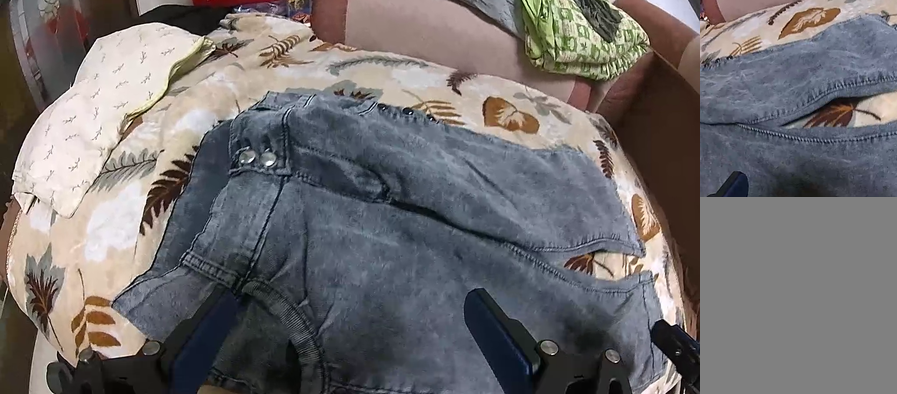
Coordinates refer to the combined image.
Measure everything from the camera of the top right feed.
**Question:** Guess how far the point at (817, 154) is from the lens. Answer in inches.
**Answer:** I'd say 7.6 inches.

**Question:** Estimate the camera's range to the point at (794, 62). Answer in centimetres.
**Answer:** The camera is 31.4 centimetres from the point at (794, 62).

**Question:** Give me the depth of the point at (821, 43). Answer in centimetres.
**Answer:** It's about 31.9 centimetres away.

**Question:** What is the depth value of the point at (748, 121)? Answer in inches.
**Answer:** 9.9 inches.

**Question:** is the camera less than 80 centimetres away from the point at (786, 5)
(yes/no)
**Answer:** Yes

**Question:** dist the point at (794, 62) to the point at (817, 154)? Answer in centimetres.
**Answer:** About 16.8 centimetres.

